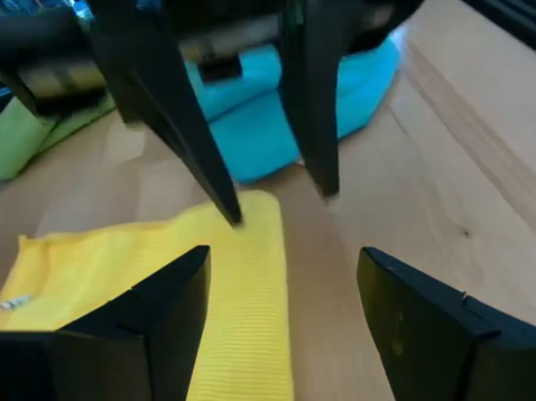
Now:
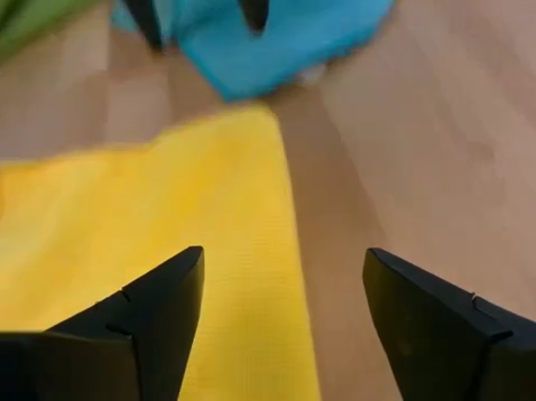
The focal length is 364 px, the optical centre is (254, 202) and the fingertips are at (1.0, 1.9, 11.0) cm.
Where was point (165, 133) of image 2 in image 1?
[184, 215]
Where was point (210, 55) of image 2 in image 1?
[228, 143]
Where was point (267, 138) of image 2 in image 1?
[268, 215]
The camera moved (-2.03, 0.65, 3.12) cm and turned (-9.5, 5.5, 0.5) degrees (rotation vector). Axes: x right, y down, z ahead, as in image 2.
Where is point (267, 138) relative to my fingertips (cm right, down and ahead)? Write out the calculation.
In image 1: (268, 215)
Lens distortion: small
Corrected for the turn = (268, 215) rotated by (9.5, -5.5, -0.5) degrees = (233, 154)
Parallax in x = 233 - 267 = -34 px
Pixels from centre = 233 - 254 = -21 px
Depth = (focal length * move right - pixels from centre * move ahead) / parallax = (364 * (-2.03) - (-21) * 3.12) / (-34) = (-738.92 - (-65.52)) / (-34) = -673.4 / (-34) = 19.8 cm
Right of the camera = (x - centre x) * depth / focal length = (267 - 254) * 19.8 / 364 = 0.7 cm
Down from the camera = (y - centre y) * depth / focal length = (138 - 202) * 19.8 / 364 = -3.5 cm
Offset = (right, down, depth) - fingertips = (0.7, -3.5, 19.8) - (1.0, 1.9, 11.0) = (-0.3, -5.4, 8.8) cm
Between the fingers? no
